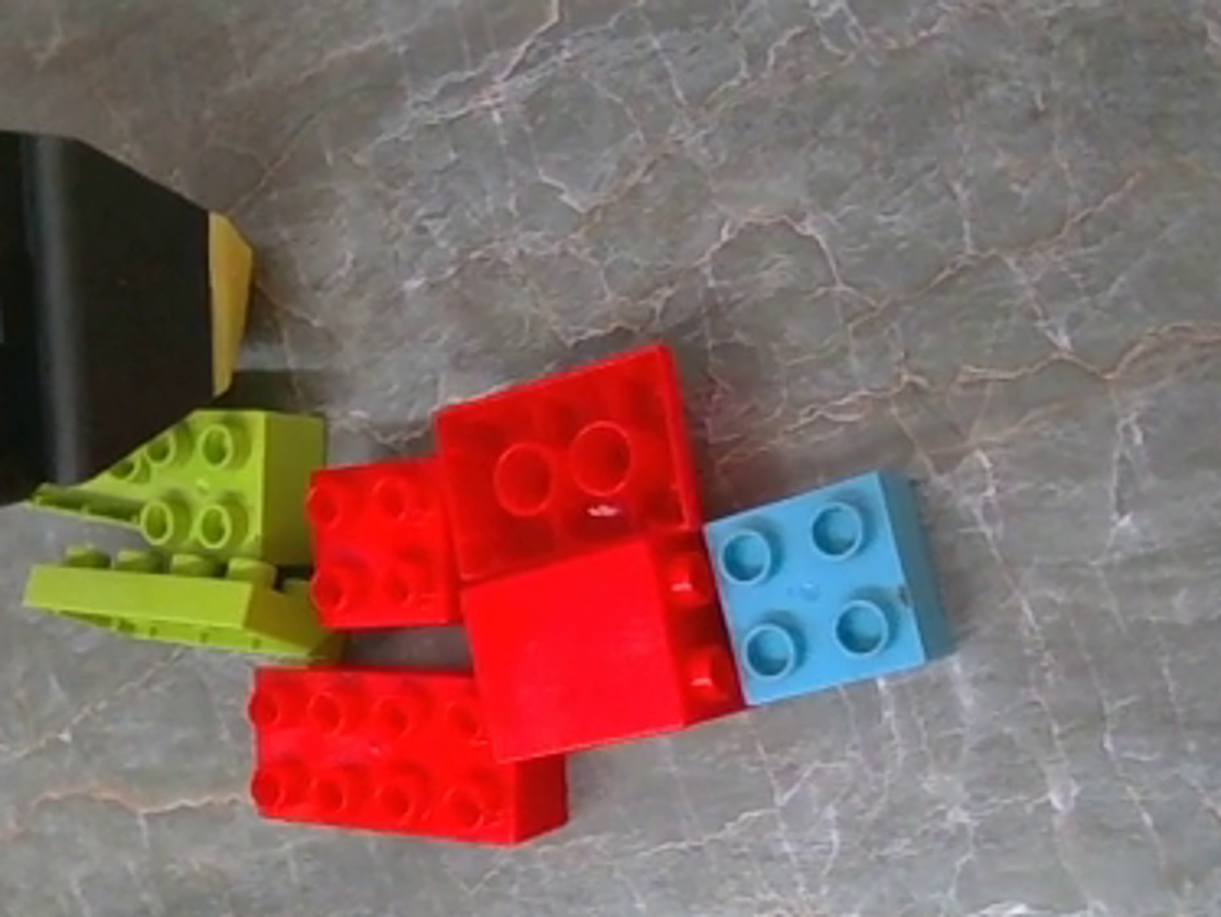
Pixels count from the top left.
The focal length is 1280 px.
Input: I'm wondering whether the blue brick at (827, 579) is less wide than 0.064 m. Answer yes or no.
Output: yes
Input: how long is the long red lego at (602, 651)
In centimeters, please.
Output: about 4.3 cm
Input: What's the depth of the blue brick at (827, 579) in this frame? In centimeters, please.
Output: about 20.7 cm
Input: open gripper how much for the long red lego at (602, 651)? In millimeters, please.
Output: about 31 mm
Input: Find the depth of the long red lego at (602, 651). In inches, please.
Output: about 8.4 in
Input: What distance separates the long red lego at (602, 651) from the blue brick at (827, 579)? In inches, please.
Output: about 1.5 in
